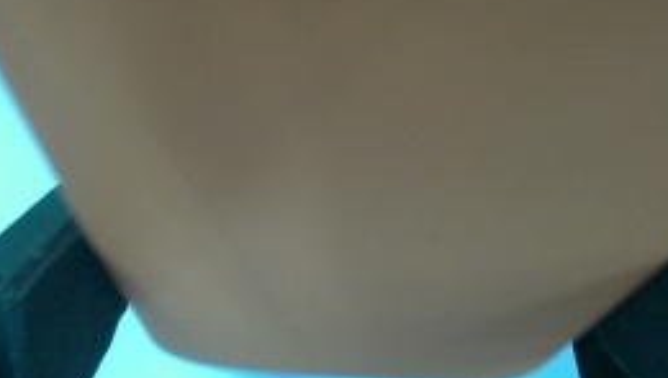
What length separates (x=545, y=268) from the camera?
69 millimetres

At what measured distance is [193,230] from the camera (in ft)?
0.209

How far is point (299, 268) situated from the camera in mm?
71

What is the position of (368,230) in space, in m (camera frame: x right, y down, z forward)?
(0.004, 0.004, 0.062)

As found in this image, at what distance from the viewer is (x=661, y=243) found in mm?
65

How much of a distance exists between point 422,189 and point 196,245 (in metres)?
0.028

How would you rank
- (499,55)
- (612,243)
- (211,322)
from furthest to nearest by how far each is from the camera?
(211,322) > (612,243) > (499,55)

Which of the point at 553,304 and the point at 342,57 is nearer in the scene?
the point at 342,57

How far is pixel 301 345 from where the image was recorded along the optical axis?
0.306ft

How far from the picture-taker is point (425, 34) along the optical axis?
4.0 cm

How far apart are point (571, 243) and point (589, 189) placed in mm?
10

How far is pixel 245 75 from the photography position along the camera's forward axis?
0.144 ft

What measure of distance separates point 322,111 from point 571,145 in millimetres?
22

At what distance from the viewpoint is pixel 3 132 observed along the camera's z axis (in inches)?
7.44

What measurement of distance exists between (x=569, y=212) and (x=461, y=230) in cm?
1.1

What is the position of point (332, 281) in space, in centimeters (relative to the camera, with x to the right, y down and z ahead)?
(0.0, 1.2, 7.4)

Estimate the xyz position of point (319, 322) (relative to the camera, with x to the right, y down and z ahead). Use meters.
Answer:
(-0.002, 0.020, 0.085)

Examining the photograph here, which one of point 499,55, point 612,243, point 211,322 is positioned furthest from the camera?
point 211,322

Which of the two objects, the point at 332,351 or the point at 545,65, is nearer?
the point at 545,65

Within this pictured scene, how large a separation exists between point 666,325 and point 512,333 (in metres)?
0.020

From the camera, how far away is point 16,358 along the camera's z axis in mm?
64

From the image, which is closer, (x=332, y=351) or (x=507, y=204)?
(x=507, y=204)
